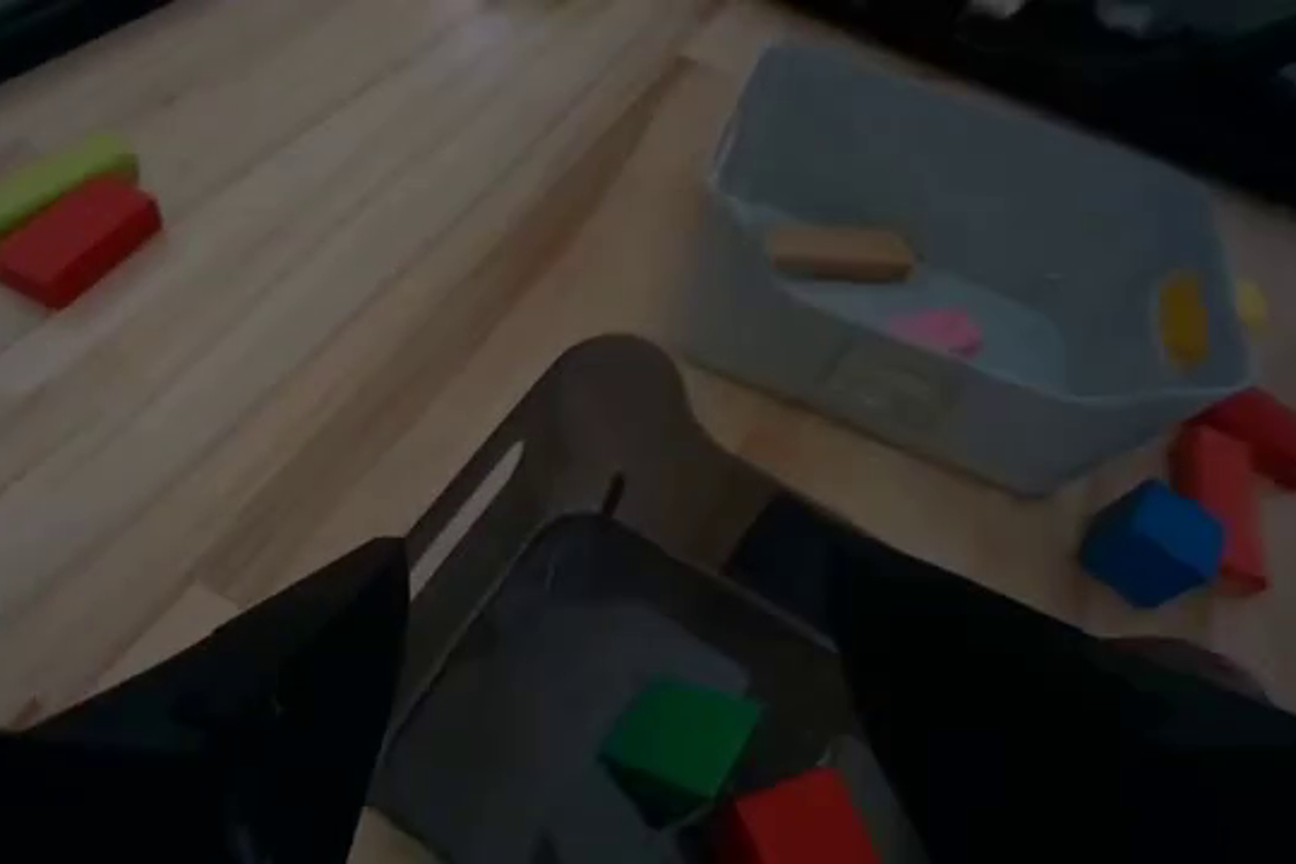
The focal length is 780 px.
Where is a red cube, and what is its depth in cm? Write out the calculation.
Pixel: (793, 824)
Opposite edges: (726, 816), (860, 816)
Size in the image = 860 - 726 = 134 px
Real size: about 3.4 cm
Depth = focal length * real size / size in the image = 780 * 3.4 / 134 = 19.8 cm
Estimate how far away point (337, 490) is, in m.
0.270
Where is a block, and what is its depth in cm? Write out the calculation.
Pixel: (51, 260)
Opposite edges: (14, 286), (144, 195)
Size in the image = sqrt((144 - 14)^2 + (286 - 195)^2) = 159 px
Real size: about 6.2 cm
Depth = focal length * real size / size in the image = 780 * 6.2 / 159 = 30.4 cm
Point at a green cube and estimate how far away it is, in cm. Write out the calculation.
Pixel: (670, 754)
Opposite edges: (641, 803), (707, 689)
Size in the image = sqrt((707 - 641)^2 + (803 - 689)^2) = 132 px
Real size: about 3.8 cm
Depth = focal length * real size / size in the image = 780 * 3.8 / 132 = 22.5 cm
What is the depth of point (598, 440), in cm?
24.8
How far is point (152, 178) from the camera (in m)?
0.346
